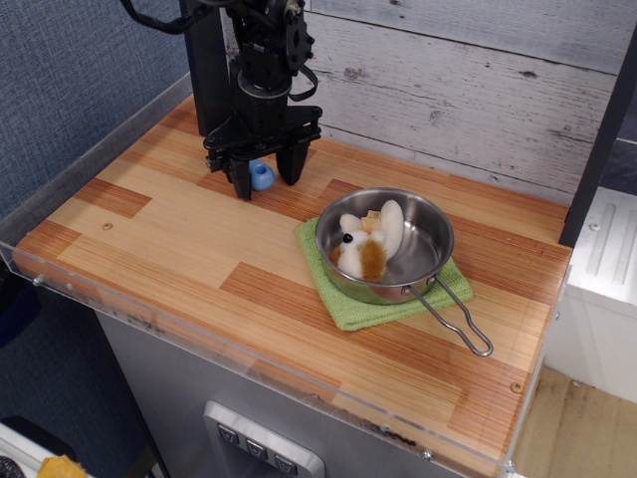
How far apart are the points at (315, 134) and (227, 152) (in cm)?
8.0
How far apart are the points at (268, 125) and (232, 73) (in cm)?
4.8
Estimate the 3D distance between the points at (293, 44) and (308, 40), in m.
0.029
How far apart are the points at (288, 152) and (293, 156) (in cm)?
0.9
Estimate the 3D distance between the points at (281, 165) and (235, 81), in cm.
9.8
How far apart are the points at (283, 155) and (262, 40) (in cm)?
12.6
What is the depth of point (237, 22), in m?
0.412
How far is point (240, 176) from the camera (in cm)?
48.8
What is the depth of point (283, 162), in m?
0.531
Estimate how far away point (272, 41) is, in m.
0.418
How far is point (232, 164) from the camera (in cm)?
47.6
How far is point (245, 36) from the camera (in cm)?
41.9
